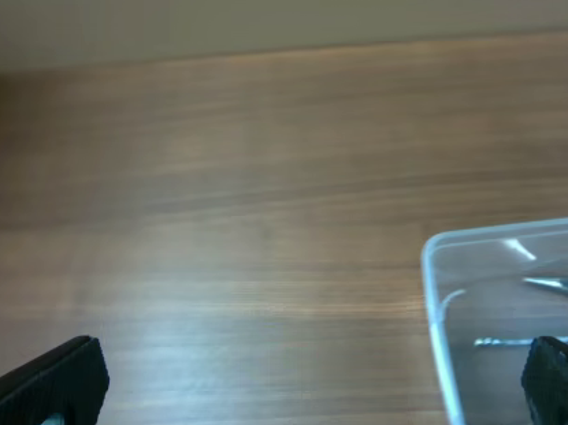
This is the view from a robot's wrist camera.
1. Depth reading at the point at (x=351, y=414)? In m, please. Reply in plain English.
The depth at the point at (x=351, y=414) is 0.390 m.
2. Depth of the point at (x=63, y=248) from the viewer? In m, please. Reply in plain English.
Looking through the camera, the point at (x=63, y=248) is about 0.538 m away.
3. Determine whether the point at (x=548, y=15) is positioned at a distance of less than 0.3 m from the camera.
No
